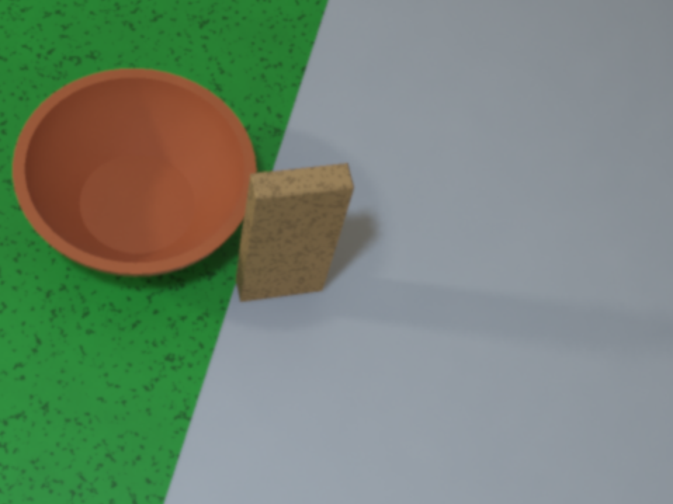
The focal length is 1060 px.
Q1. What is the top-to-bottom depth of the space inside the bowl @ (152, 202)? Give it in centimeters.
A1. 3 centimetres

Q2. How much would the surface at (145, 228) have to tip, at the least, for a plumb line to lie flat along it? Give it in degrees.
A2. 90 degrees

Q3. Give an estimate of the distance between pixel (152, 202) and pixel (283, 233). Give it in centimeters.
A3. 8 centimetres

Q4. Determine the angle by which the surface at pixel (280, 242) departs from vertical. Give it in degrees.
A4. 0 degrees

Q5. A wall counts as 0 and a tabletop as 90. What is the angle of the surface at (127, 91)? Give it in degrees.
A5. 25 degrees

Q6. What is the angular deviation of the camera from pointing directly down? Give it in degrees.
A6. 30 degrees

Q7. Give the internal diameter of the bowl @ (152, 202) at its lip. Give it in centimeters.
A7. 9 centimetres

